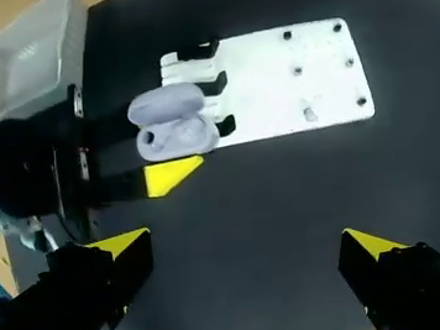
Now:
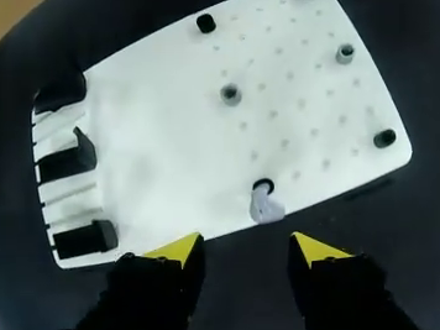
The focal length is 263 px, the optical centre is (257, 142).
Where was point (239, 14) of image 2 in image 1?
[302, 34]
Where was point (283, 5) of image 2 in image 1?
[324, 33]
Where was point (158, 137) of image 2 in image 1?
[259, 84]
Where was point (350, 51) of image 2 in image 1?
[352, 62]
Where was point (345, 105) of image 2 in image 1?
[346, 85]
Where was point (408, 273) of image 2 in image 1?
[370, 170]
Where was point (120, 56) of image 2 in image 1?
[236, 40]
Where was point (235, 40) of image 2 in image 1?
[300, 46]
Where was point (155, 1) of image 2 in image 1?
[255, 13]
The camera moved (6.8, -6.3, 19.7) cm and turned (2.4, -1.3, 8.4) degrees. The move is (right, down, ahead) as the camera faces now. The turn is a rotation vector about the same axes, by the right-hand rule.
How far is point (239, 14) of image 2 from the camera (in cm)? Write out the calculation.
In image 1: (302, 34)
Lens distortion: too large to triangulate
Estimated depth ≈ 17.9 cm
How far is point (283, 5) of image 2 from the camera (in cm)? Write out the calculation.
In image 1: (324, 33)
Lens distortion: too large to triangulate
Estimated depth ≈ 17.7 cm
